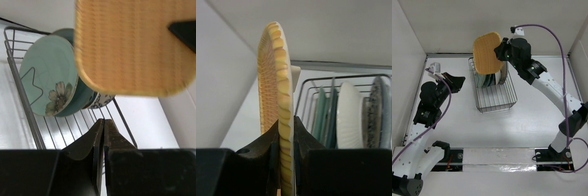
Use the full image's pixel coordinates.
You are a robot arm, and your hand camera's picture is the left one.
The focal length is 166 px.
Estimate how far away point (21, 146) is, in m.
0.386
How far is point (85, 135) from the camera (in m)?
0.102
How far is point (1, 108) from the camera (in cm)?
39.6
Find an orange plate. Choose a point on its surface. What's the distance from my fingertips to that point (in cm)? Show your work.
Where the fingertips would meet: at (104, 121), depth ≈ 14.9 cm
Orange plate: at (137, 44), depth ≈ 25.4 cm
Forward = object depth − fingertip depth = 25.4 − 14.9 = 10.5 cm
Right of the fingertips ≈ 4.7 cm
Down from the fingertips ≈ -10.8 cm
Distance = √(forward² + right² + down²) = √(10.5² + 4.7² + (-10.8)²) = 15.8 cm
